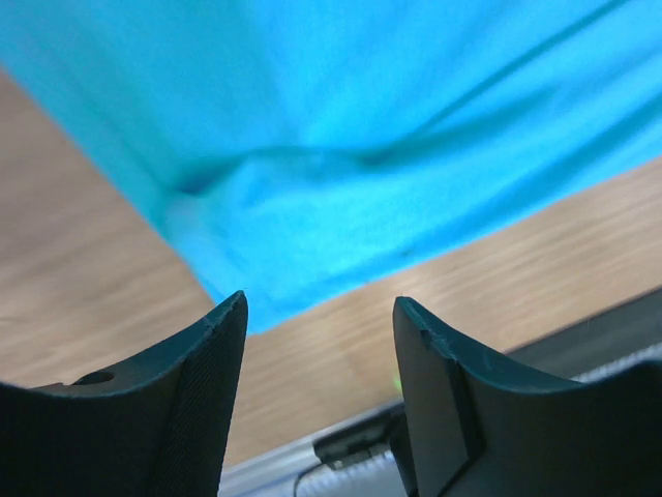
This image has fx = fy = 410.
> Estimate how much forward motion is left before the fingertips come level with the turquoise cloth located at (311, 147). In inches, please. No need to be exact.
3 in along the approach axis.
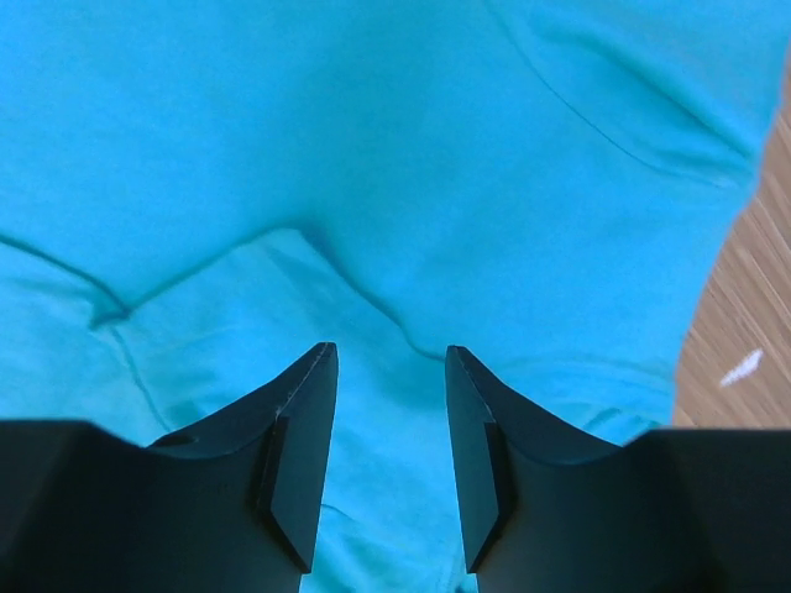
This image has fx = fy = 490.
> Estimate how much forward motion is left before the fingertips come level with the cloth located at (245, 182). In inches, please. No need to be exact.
3 in along the approach axis.
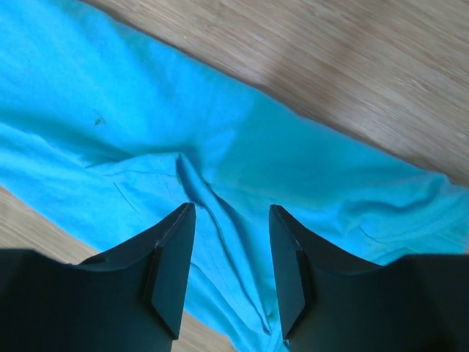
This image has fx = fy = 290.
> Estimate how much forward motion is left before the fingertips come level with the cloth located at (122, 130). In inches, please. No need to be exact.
3 in along the approach axis.
